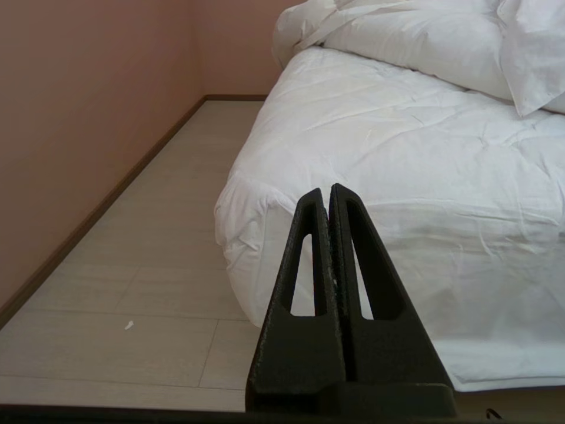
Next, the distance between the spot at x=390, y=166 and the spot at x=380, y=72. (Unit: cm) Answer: 49.2cm
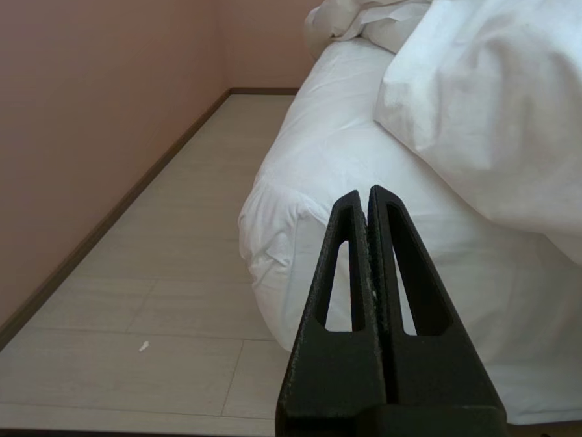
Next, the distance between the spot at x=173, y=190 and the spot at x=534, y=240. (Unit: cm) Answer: 144.0cm
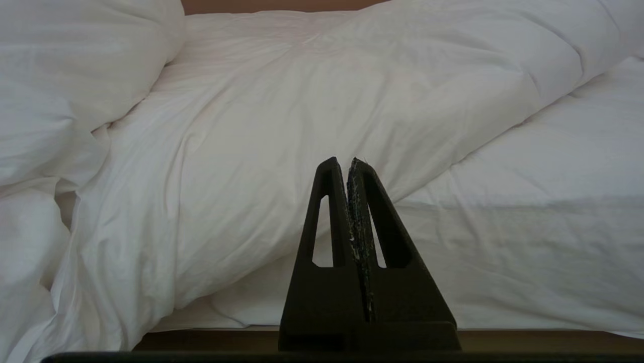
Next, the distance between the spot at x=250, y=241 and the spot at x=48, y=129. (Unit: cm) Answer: 22.5cm
